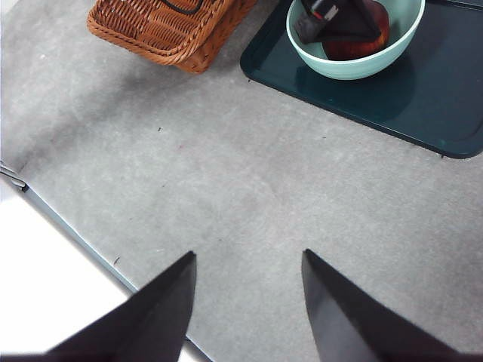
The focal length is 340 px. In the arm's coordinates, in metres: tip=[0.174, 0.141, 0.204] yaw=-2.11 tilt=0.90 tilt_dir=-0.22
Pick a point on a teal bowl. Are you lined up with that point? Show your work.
Teal bowl: pixel (404, 11)
Where the gripper would land if it went straight down: (328, 312)
Error right in the image: about 0.102 m
Error up in the image: about 0.254 m
Image right, in the arm's axes = (cos(yaw), sin(yaw)) = (cos(-2.11), sin(-2.11)) = (-0.513, -0.858)
Image up, in the arm's axes = (-sin(yaw), cos(yaw)) = (0.858, -0.513)
Move = error right * image right + error up * image up = 0.102 * (-0.513, -0.858) + 0.254 * (0.858, -0.513) = (0.166, -0.218) m
New position = tip + move = (0.174, 0.141) + (0.166, -0.218) = (0.340, -0.077) m
Length of the move = sqrt(0.166^2 + (-0.218)^2) = 0.274 m
Lined up (within 0.02 m)? 0.274 >= 0.02, so no
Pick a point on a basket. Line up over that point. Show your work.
Basket: pixel (168, 37)
Where the gripper would land if it went straight down: (328, 312)
Error right in the image: about -0.172 m
Error up in the image: about 0.348 m
Image right, in the arm's axes = (cos(yaw), sin(yaw)) = (cos(-2.11), sin(-2.11)) = (-0.513, -0.858)
Image up, in the arm's axes = (-sin(yaw), cos(yaw)) = (0.858, -0.513)
Move = error right * image right + error up * image up = -0.172 * (-0.513, -0.858) + 0.348 * (0.858, -0.513) = (0.387, -0.031) m
New position = tip + move = (0.174, 0.141) + (0.387, -0.031) = (0.561, 0.110) m
Length of the move = sqrt(0.387^2 + (-0.031)^2) = 0.388 m
Lined up before the move (within 0.02 m)? 0.388 >= 0.02, so no
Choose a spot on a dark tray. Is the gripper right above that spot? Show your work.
Dark tray: pixel (425, 101)
Where the gripper would land if it went straight down: (328, 312)
Error right in the image: about 0.106 m
Error up in the image: about 0.178 m
Image right, in the arm's axes = (cos(yaw), sin(yaw)) = (cos(-2.11), sin(-2.11)) = (-0.513, -0.858)
Image up, in the arm's axes = (-sin(yaw), cos(yaw)) = (0.858, -0.513)
Move = error right * image right + error up * image up = 0.106 * (-0.513, -0.858) + 0.178 * (0.858, -0.513) = (0.098, -0.182) m
New position = tip + move = (0.174, 0.141) + (0.098, -0.182) = (0.272, -0.041) m
Length of the move = sqrt(0.098^2 + (-0.182)^2) = 0.207 m
Lined up (within 0.02 m)? 0.207 >= 0.02, so no
